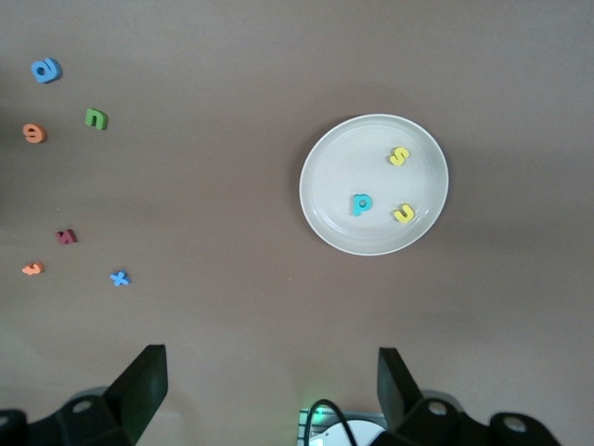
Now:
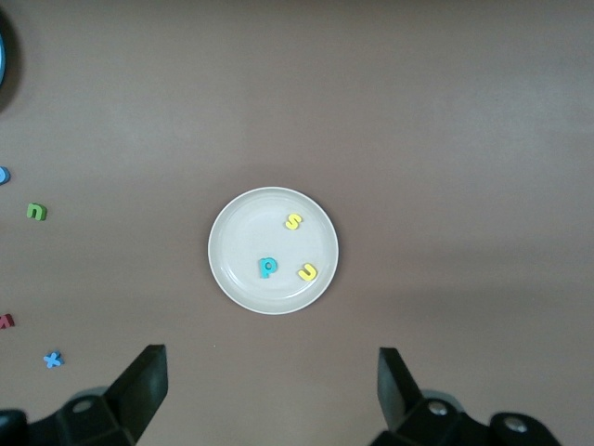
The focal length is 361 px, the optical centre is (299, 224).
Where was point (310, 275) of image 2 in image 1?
[407, 217]
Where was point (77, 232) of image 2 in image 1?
[144, 147]
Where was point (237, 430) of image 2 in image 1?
[303, 356]
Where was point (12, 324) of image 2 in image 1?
[75, 240]
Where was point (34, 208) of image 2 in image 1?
[94, 115]
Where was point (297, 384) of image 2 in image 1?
[370, 321]
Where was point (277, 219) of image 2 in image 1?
[379, 152]
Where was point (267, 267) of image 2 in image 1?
[361, 204]
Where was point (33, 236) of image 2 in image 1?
[93, 147]
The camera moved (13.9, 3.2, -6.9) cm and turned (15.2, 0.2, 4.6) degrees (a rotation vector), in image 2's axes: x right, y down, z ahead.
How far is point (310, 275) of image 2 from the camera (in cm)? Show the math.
In image 1: (407, 217)
Lens distortion: small
Without the rotation = (407, 217) rotated by (-15.2, -0.2, -4.6) degrees = (412, 305)
Disparity in x = 412 - 310 = 102 px
Pixels from centre = 412 - 299 = 113 px
Depth = (focal length * move right - pixels from centre * move ahead) / disparity = (361 * 13.9 - 113 * (-6.9)) / 102 = (5017.9 - (-779.7)) / 102 = 5797.6 / 102 = 56.8 cm
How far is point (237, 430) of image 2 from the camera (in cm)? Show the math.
In image 1: (303, 356)
Lens distortion: small
Without the rotation = (303, 356) rotated by (-15.2, -0.2, -4.6) degrees = (319, 478)
Disparity in x = 319 - 237 = 82 px
Pixels from centre = 319 - 299 = 20 px
Depth = (focal length * move right - pixels from centre * move ahead) / disparity = (361 * 13.9 - 20 * (-6.9)) / 82 = (5017.9 - (-138)) / 82 = 5155.9 / 82 = 62.9 cm
